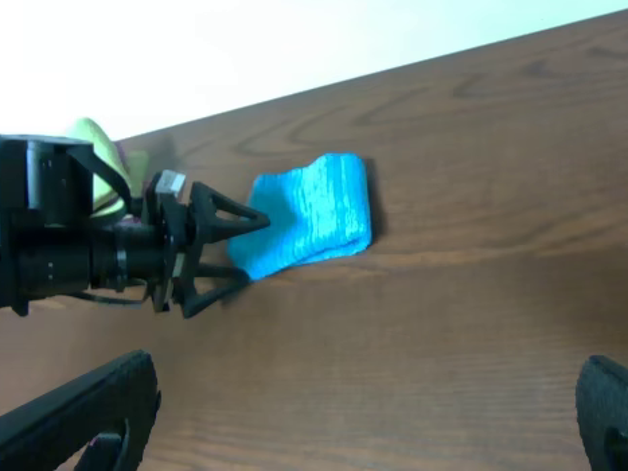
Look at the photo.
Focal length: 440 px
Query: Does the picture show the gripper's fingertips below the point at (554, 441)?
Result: No
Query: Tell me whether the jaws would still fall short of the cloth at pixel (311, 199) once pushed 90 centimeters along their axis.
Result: No
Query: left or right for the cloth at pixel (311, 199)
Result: Left
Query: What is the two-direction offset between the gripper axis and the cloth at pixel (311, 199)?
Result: Left: 6.0 centimeters, down: 10.2 centimeters
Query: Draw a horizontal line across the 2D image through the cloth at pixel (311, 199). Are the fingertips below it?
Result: Yes
